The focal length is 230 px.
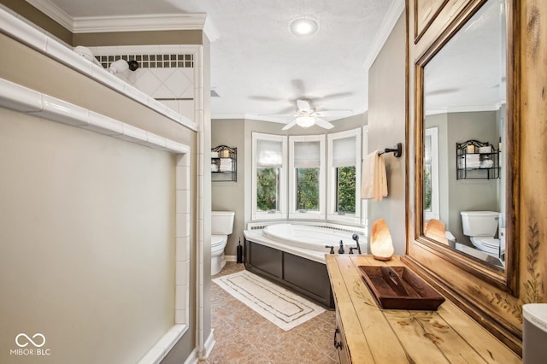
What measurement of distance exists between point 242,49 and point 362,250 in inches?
101

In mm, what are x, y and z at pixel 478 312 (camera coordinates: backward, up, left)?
(-734, -416, -654)

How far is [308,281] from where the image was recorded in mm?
2631

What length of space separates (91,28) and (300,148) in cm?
326

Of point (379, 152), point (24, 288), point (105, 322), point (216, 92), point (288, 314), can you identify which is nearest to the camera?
point (24, 288)

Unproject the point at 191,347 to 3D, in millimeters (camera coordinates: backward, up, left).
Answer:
(-1654, -1190, 594)

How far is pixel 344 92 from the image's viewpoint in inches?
121

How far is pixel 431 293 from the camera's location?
863 mm

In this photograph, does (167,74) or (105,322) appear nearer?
(105,322)

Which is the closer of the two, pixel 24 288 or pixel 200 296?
pixel 24 288

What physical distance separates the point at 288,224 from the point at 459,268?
334 cm

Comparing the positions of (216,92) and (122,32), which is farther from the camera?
(216,92)

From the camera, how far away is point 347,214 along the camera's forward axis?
4008 mm

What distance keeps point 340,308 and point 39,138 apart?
1146 millimetres

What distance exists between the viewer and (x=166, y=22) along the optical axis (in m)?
1.80

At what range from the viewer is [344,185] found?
163 inches

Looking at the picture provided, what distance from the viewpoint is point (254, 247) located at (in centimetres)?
347

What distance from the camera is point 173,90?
184 cm

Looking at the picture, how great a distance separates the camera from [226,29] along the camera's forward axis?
6.20 ft

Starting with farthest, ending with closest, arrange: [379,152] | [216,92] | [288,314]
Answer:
[216,92] → [288,314] → [379,152]

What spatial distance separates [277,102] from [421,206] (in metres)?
2.71

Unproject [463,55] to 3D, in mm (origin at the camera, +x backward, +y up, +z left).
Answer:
(-912, 500, -754)

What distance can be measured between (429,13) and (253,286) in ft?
10.1
